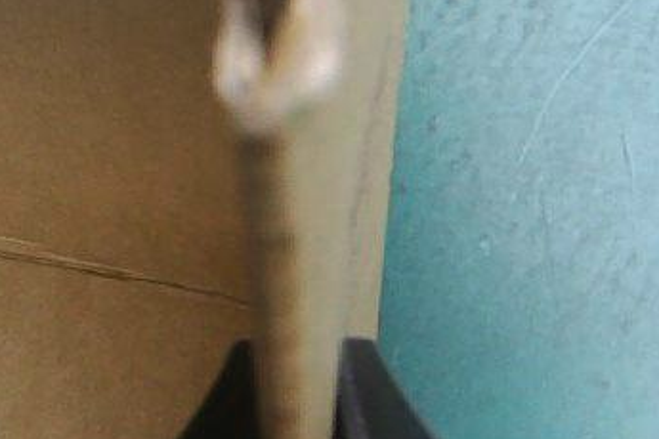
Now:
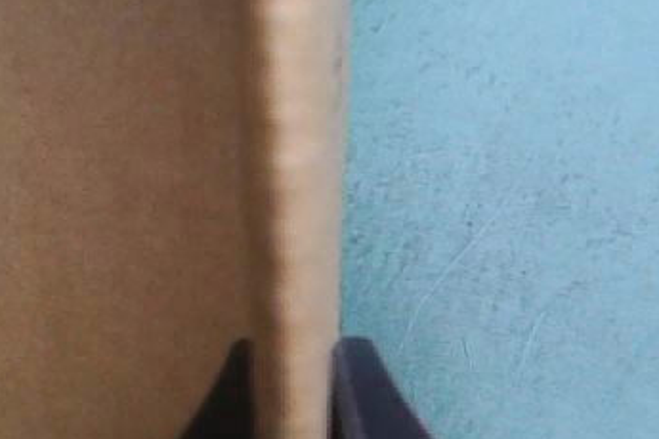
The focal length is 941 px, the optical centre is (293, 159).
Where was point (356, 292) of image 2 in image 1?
[458, 75]
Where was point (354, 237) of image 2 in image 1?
out of view
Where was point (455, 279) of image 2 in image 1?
[609, 49]
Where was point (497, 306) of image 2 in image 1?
out of view
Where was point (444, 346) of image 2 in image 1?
[592, 147]
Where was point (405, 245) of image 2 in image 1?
[532, 2]
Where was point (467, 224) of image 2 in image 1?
out of view
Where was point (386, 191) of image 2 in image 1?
out of view
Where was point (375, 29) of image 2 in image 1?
out of view
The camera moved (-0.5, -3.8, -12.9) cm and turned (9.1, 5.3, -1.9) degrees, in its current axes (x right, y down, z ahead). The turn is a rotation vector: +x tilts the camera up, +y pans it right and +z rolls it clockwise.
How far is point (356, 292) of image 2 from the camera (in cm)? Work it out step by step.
In image 1: (458, 75)
Lens distortion: small
With the camera's turn undone = (458, 75) rotated by (-9.1, -5.3, 1.9) degrees = (369, 229)
Shift in y = 229 - 292 = -63 px
Pixels from centre = 229 - 159 = 70 px
Depth = (focal length * move down - pixels from centre * move ahead) / shift = (941 * (-3.8) - 70 * (-12.9)) / (-63) = (-3575.8 - (-903)) / (-63) = -2672.8 / (-63) = 42.4 cm
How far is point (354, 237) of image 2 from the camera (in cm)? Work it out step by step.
In image 1: out of view, so can't triangulate
Depth ≈ 42.6 cm
